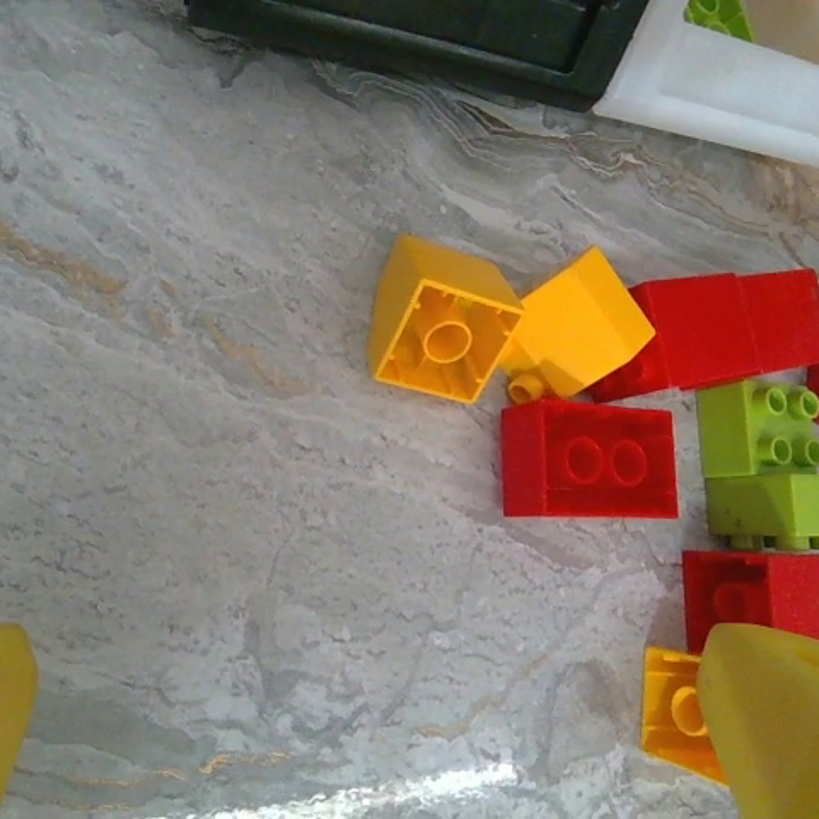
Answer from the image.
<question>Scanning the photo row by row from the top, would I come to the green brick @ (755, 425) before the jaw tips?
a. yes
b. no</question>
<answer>a.</answer>
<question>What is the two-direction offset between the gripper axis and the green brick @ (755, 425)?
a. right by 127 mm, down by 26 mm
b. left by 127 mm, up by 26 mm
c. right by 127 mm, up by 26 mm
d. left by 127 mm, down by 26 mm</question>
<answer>a.</answer>
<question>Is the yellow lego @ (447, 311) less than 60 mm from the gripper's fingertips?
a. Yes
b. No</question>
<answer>b.</answer>
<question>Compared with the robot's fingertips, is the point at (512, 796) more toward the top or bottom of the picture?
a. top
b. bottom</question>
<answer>b.</answer>
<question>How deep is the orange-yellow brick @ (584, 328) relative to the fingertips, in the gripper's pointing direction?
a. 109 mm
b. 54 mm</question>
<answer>a.</answer>
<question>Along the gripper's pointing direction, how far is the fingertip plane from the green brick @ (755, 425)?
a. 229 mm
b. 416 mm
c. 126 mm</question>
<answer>c.</answer>
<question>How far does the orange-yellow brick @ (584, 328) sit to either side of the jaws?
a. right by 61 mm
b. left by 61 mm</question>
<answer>a.</answer>
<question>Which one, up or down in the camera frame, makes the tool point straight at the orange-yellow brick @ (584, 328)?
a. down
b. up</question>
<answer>b.</answer>
